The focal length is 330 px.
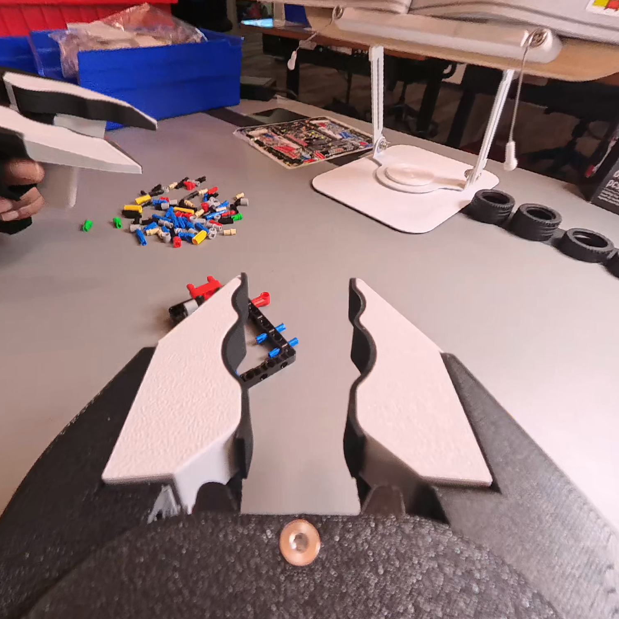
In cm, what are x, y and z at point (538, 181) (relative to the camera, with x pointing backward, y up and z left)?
(-46.8, 17.8, -31.6)

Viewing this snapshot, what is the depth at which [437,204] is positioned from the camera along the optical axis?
1.302 ft

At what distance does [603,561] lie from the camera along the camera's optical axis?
157 mm

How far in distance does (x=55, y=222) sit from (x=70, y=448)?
36.0cm

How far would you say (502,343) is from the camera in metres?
0.254

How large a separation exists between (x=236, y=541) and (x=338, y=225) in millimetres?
336

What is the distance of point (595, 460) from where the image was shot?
0.194 m

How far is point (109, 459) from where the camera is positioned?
0.064 meters

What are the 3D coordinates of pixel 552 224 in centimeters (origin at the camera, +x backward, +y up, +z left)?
(-34.4, 8.7, -24.6)

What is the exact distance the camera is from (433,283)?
0.984 feet

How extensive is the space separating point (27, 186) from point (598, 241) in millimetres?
510

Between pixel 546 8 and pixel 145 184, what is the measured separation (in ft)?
1.339

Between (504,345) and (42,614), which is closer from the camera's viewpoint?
(42,614)

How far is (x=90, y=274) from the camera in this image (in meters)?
0.280

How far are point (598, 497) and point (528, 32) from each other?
12.54 inches

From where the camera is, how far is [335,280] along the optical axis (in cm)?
29.5

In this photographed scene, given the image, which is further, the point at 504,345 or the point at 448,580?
the point at 504,345

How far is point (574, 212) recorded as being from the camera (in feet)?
1.340

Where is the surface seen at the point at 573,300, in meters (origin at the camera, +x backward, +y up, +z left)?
(-0.294, 0.009, -0.229)

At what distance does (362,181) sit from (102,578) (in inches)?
17.68

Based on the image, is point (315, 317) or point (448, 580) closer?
point (448, 580)
